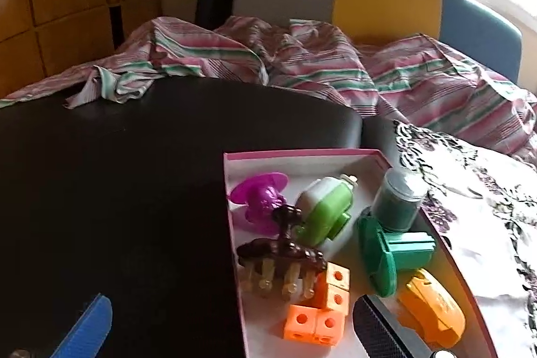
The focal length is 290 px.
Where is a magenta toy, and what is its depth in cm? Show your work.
Pixel: (258, 192)
Edge pixels: (251, 224), (264, 173)
Apparent size = sqrt((264 - 251)^2 + (224 - 173)^2) = 53 px
True size: about 4.7 cm
Depth = focal length * true size / apparent size = 290 * 4.7 / 53 = 25.7 cm
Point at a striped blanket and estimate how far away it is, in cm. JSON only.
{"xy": [416, 79], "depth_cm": 59.9}
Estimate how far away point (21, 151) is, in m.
0.402
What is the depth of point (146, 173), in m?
0.346
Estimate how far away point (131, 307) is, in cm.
22.1
